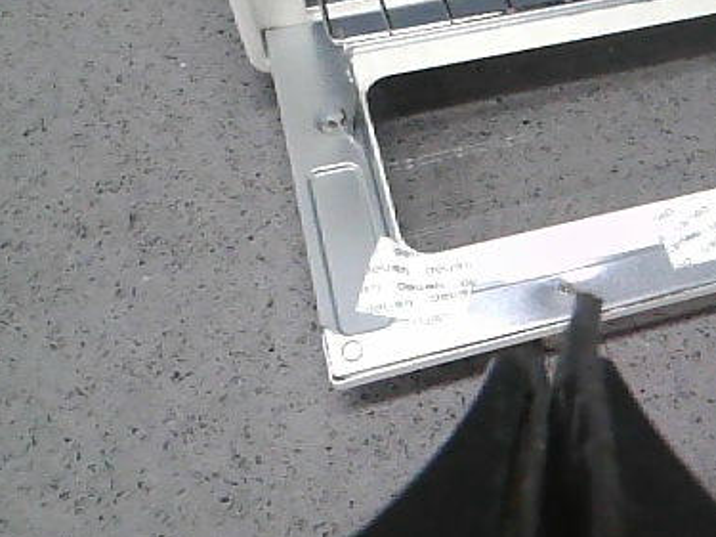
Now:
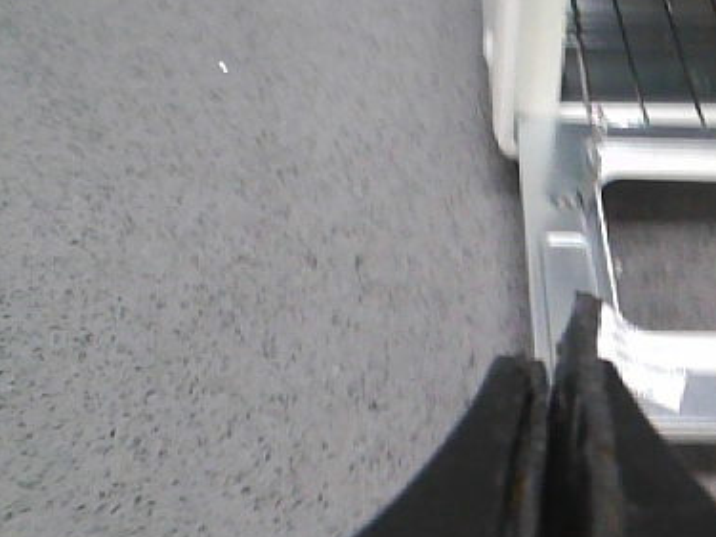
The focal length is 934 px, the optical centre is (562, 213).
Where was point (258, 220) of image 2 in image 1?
[15, 196]
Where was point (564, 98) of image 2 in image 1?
[308, 1]
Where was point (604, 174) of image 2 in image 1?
[366, 82]
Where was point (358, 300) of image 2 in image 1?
[141, 264]
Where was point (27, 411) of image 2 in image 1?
out of view
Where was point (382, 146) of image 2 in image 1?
[136, 75]
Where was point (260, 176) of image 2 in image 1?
[7, 142]
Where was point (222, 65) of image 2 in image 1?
out of view
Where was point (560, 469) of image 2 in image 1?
on the gripper
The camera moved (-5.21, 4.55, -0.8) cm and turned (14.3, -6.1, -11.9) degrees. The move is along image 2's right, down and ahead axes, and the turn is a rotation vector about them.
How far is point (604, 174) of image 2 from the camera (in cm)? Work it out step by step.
Match in image 1: (366, 82)
Lens distortion: small
Corrected for the turn = (366, 82) rotated by (-14.3, 6.1, 11.9) degrees = (475, 289)
Parallax in x = 475 - 604 = -129 px
Pixels from centre = 475 - 562 = -87 px
Depth = (focal length · move right - pixels from centre · move ahead) / parallax = (934 · (-5.21) - (-87) · (-0.8)) / (-129) = (-4866.14 - 69.6) / (-129) = -4935.74 / (-129) = 38.3 cm
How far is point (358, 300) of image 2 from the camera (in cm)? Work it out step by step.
Match in image 1: (141, 264)
Lens distortion: small
Corrected for the turn = (141, 264) rotated by (-14.3, 6.1, 11.9) degrees = (218, 418)
Parallax in x = 218 - 358 = -140 px
Pixels from centre = 218 - 562 = -344 px
Depth = (focal length · move right - pixels from centre · move ahead) / parallax = (934 · (-5.21) - (-344) · (-0.8)) / (-140) = (-4866.14 - 275.2) / (-140) = -5141.34 / (-140) = 36.7 cm
